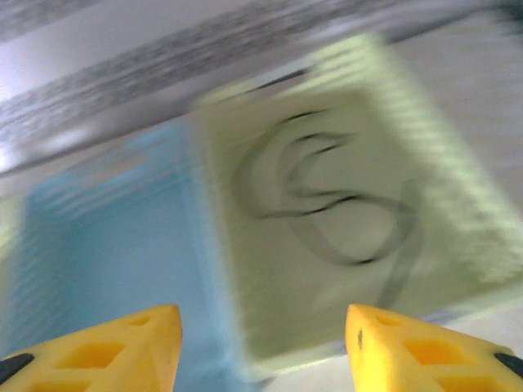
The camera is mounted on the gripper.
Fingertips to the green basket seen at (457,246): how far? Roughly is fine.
26 cm
